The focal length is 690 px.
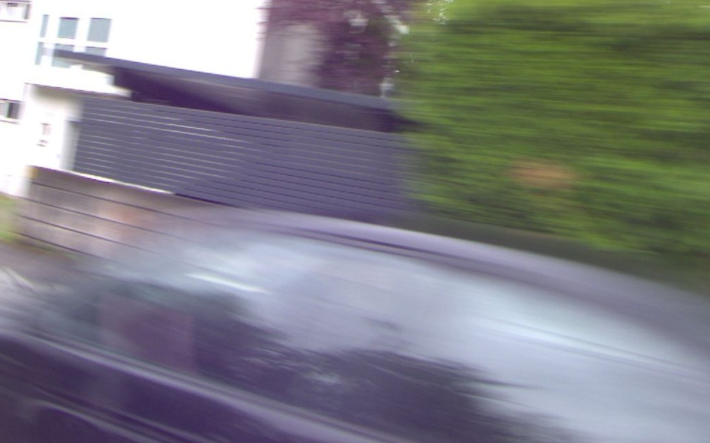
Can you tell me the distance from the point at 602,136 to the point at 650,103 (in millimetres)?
398

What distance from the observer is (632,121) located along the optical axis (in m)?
5.66

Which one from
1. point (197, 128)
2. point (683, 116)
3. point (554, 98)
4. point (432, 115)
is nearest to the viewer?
point (683, 116)

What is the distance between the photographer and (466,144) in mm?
6142

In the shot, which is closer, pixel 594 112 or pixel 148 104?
pixel 594 112

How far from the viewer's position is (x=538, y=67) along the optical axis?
5876mm

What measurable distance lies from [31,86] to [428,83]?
1471cm

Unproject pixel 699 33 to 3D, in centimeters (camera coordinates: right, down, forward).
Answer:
(254, -137, 556)

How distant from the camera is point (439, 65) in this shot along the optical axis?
6.24 metres

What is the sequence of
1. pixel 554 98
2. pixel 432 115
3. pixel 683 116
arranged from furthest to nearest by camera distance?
pixel 432 115 > pixel 554 98 > pixel 683 116

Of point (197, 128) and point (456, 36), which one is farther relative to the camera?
point (197, 128)

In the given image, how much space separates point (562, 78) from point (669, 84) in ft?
2.44

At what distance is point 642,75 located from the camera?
5.62 meters

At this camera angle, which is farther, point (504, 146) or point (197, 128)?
point (197, 128)

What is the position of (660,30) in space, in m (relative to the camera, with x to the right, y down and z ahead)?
(2.28, -1.41, 5.59)

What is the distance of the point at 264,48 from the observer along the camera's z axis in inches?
613

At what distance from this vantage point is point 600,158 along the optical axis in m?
5.73

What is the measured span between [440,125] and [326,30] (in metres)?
8.42

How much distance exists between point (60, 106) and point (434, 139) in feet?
45.5

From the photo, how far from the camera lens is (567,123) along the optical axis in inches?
230

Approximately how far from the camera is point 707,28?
557 centimetres

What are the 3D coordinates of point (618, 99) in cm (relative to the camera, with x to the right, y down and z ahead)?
(200, -92, 568)

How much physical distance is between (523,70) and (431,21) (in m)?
0.95
